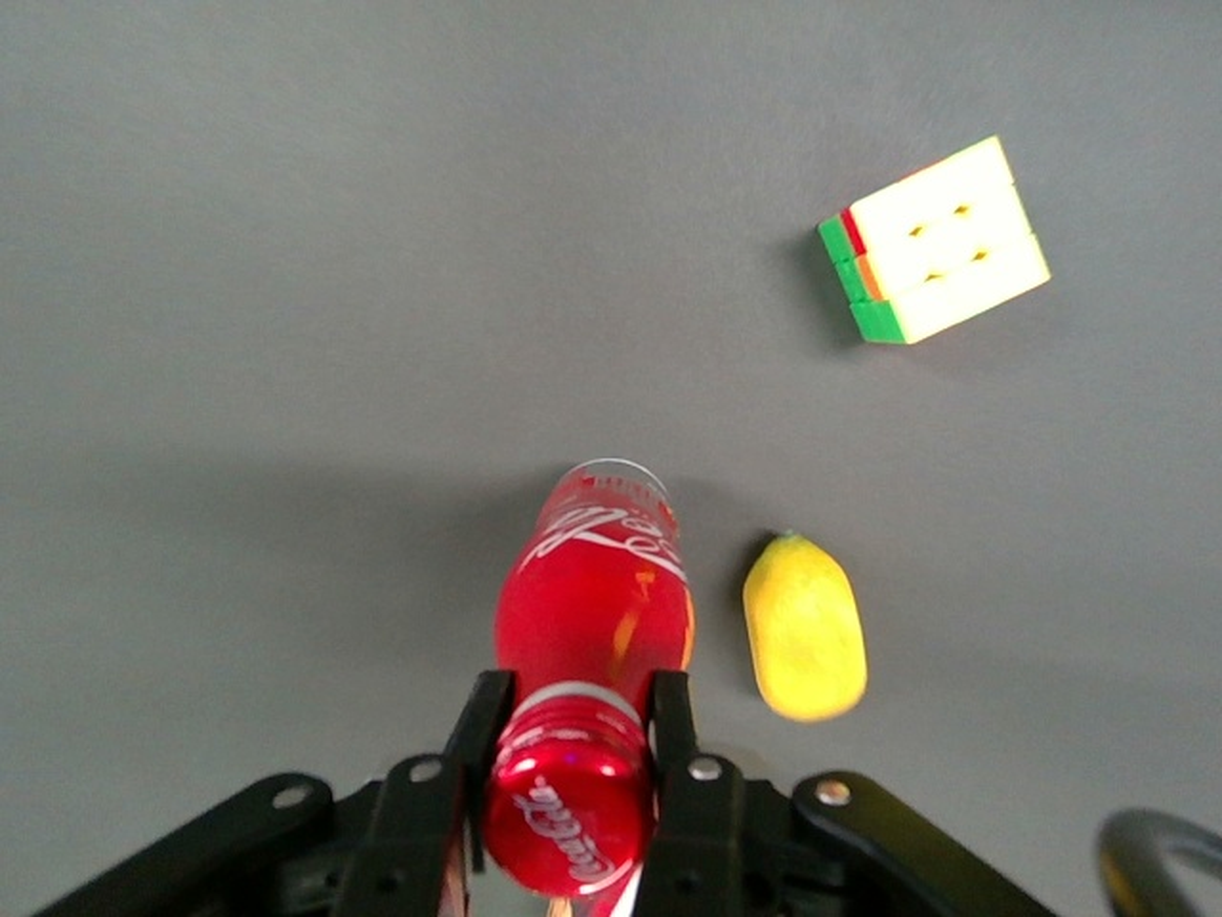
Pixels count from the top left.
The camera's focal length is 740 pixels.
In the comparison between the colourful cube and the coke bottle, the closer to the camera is the coke bottle.
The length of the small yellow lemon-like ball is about 8.1 centimetres.
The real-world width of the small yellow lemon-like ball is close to 4.7 centimetres.
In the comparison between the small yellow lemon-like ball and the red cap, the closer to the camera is the red cap.
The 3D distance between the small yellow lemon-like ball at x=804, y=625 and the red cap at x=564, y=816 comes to 21.3 centimetres.
